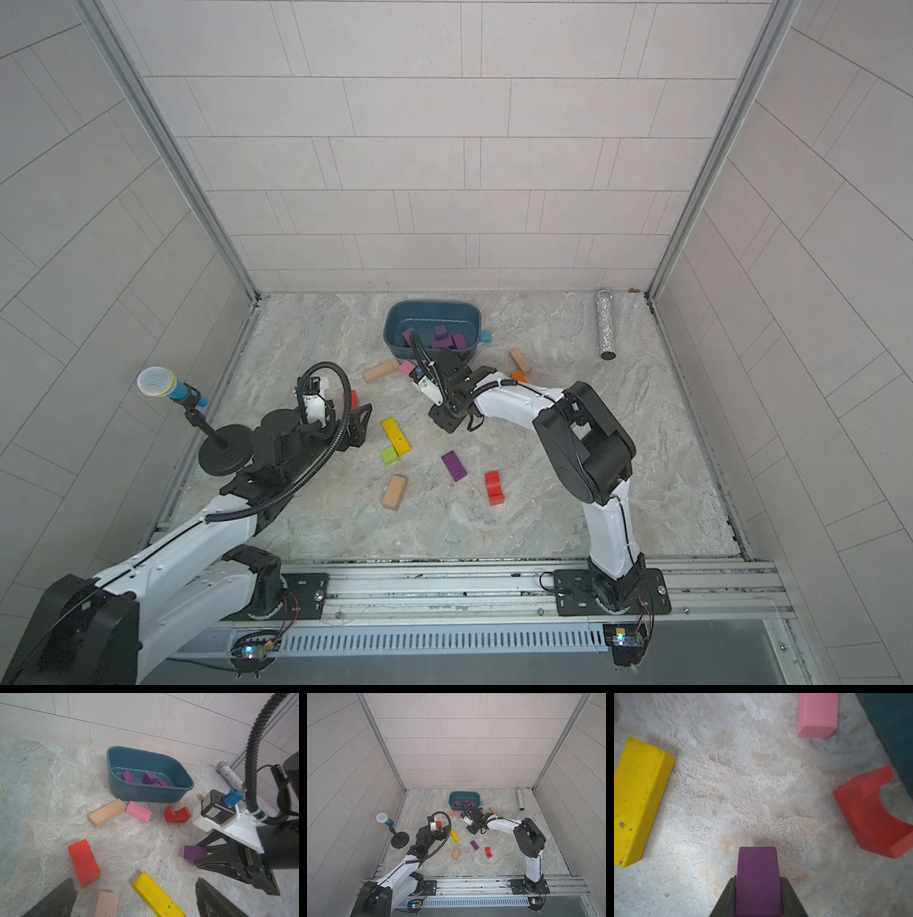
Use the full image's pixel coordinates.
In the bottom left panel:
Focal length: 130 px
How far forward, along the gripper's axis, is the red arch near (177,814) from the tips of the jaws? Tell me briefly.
225 mm or so.
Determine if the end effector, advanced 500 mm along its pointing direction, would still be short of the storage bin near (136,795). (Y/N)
N.
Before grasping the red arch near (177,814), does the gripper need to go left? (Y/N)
N.
